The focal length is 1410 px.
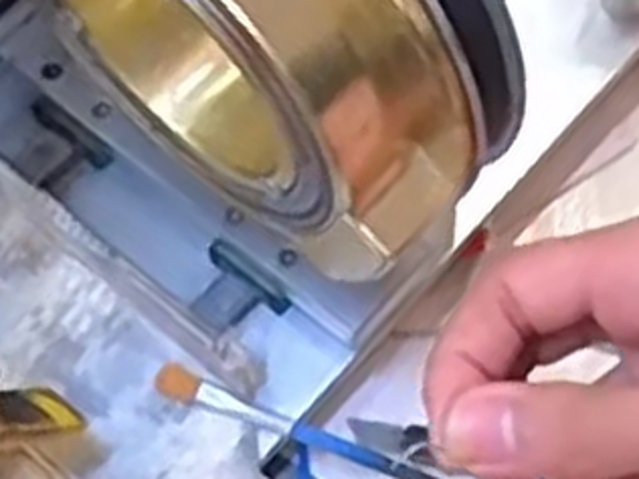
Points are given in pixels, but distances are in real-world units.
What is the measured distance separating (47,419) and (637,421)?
15.2 centimetres

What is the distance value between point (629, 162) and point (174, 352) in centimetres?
15.5

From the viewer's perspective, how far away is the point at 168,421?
38.9cm

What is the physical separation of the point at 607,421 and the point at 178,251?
7.13 inches

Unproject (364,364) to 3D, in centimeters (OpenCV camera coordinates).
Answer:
(1.4, 3.7, 41.9)

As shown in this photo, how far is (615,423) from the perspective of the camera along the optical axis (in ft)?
0.873

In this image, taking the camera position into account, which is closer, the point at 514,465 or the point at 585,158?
the point at 514,465

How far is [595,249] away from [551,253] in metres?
0.011

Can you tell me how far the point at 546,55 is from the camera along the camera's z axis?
453 mm

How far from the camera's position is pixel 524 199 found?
432 mm

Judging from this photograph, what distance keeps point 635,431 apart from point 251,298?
0.165 metres

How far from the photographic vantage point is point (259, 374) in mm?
396

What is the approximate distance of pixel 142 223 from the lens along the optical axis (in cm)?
42.4

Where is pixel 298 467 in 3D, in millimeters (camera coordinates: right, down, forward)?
(-6, 66, 407)

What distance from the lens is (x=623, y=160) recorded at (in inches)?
17.41

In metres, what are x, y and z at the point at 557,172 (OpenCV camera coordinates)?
(0.075, -0.021, 0.439)

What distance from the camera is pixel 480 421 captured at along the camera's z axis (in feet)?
0.934

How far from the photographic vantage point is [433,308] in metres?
0.423

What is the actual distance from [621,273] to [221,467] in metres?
0.144
